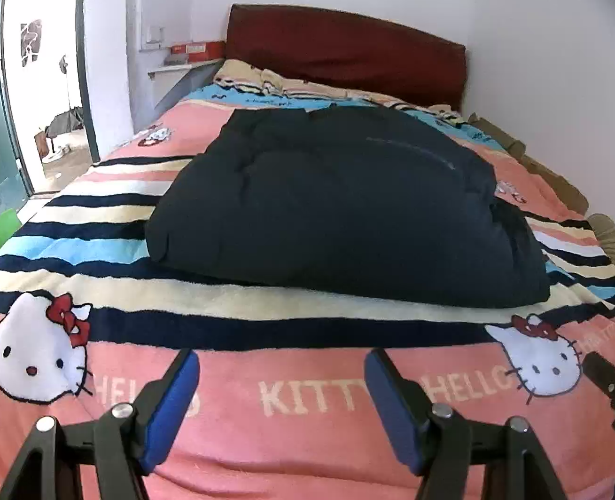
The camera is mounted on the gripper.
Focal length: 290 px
I'd like the distance from the camera to the surface at (207, 104). (Unit: cm)
97.3 cm.
Say the depth of the surface at (381, 146). (Unit: cm)
32.4 cm.
Tell me by how much the surface at (354, 60) is farther from the camera than the surface at (200, 91). (Unit: cm)
29.0 cm.
Give the depth of the surface at (107, 316) relative to the camera. (Unit: cm)
23.6 cm.
please estimate depth for the surface at (377, 242)
(Unit: cm)
29.2 cm.
